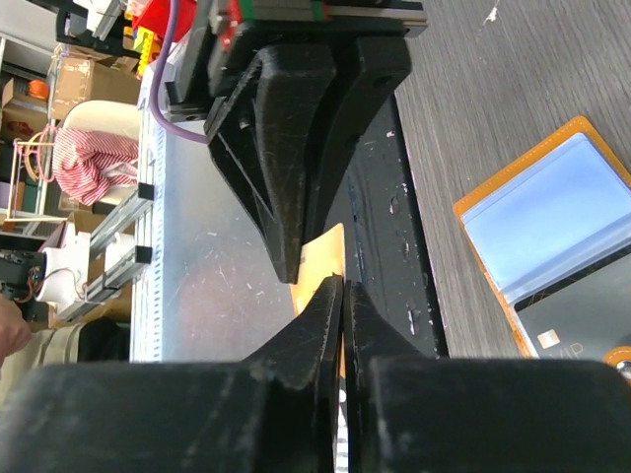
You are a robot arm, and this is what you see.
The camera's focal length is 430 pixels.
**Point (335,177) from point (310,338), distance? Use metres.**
0.105 m

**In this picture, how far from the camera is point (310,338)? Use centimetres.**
9.0 cm

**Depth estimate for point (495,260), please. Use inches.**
10.8 in

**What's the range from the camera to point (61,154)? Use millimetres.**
1548 mm

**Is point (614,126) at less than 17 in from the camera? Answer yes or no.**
Yes

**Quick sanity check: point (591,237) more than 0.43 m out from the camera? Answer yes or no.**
No

